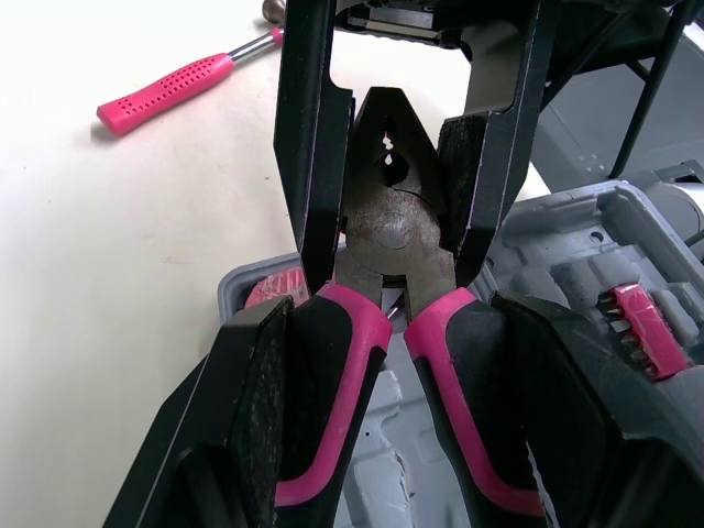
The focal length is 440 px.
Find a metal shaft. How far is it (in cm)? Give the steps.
Location: (252, 46)
Edge pixels: (231, 59), (273, 38)
Apparent size = √((273 - 231)² + (59 - 38)²) = 47 px
Actual size ≈ 3.7 cm
Depth = focal length · actual size / apparent size = 440 · 3.7 / 47 = 34.6 cm
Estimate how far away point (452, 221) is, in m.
0.096
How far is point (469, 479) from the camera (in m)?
0.069
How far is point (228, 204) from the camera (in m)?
0.261
